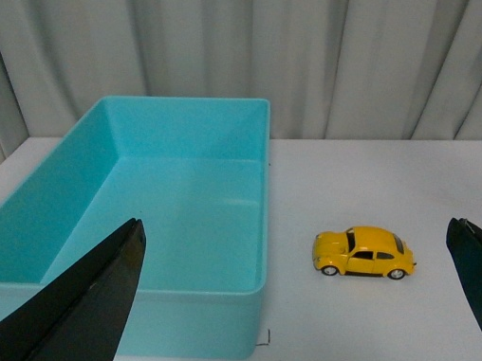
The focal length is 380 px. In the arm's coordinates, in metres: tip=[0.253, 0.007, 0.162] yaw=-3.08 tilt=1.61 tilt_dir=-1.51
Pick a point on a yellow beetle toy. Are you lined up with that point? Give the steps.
Yellow beetle toy: pixel (363, 253)
Where the gripper would land if lowered vertically: below the picture
Error right in the picture: about 0.106 m
Error up in the picture: about 0.206 m
Picture right, in the arm's axes = (cos(yaw), sin(yaw)) = (cos(-3.08), sin(-3.08)) = (-0.998, -0.062)
Picture up, in the arm's axes = (-sin(yaw), cos(yaw)) = (0.062, -0.998)
Move = error right * picture right + error up * picture up = 0.106 * (-0.998, -0.062) + 0.206 * (0.062, -0.998) = (-0.093, -0.212) m
New position = tip + move = (0.253, 0.007) + (-0.093, -0.212) = (0.160, -0.205) m
Length of the move = sqrt((-0.093)^2 + (-0.212)^2) = 0.232 m
Lined up (within 0.02 m)? 0.232 >= 0.02, so no
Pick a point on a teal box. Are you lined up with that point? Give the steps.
Teal box: pixel (173, 194)
Where the gripper would land if lowered vertically: below the picture
Error right in the picture: about -0.114 m
Error up in the picture: about 0.340 m
Picture right, in the arm's axes = (cos(yaw), sin(yaw)) = (cos(-3.08), sin(-3.08)) = (-0.998, -0.062)
Picture up, in the arm's axes = (-sin(yaw), cos(yaw)) = (0.062, -0.998)
Move = error right * picture right + error up * picture up = -0.114 * (-0.998, -0.062) + 0.340 * (0.062, -0.998) = (0.135, -0.332) m
New position = tip + move = (0.253, 0.007) + (0.135, -0.332) = (0.388, -0.325) m
Length of the move = sqrt(0.135^2 + (-0.332)^2) = 0.358 m
Lined up (within 0.02 m)? 0.358 >= 0.02, so no
